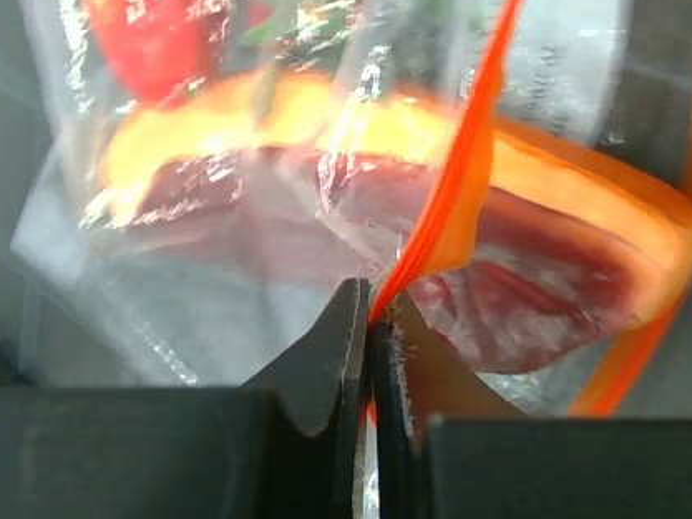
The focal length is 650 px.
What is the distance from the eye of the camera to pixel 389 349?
3.90 inches

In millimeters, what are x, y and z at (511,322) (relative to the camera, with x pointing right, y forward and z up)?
(46, 180, -17)

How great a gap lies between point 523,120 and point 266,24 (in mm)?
104

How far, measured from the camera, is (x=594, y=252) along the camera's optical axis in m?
0.16

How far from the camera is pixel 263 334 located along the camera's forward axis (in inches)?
10.78

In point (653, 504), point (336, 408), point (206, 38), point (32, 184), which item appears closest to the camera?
point (653, 504)

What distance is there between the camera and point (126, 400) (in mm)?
35

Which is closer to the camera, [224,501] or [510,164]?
[224,501]

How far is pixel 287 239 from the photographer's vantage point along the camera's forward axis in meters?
0.23

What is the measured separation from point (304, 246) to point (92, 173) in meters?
0.18

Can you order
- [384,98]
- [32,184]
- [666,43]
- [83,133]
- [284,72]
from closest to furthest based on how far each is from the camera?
1. [666,43]
2. [384,98]
3. [284,72]
4. [83,133]
5. [32,184]

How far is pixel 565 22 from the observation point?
17.9 centimetres

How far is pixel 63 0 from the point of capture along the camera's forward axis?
0.34m

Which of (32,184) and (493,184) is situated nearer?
(493,184)

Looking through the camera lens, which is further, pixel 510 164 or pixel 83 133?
pixel 83 133

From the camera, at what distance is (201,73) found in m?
0.25

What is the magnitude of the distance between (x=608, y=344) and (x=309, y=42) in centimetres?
13.9

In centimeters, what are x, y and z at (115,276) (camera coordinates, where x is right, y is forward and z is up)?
(-12.2, 35.2, -0.8)

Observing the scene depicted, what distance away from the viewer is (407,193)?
191 mm

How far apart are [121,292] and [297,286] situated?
0.496 ft

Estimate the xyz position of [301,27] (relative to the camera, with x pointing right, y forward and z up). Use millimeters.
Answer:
(-16, 226, 82)
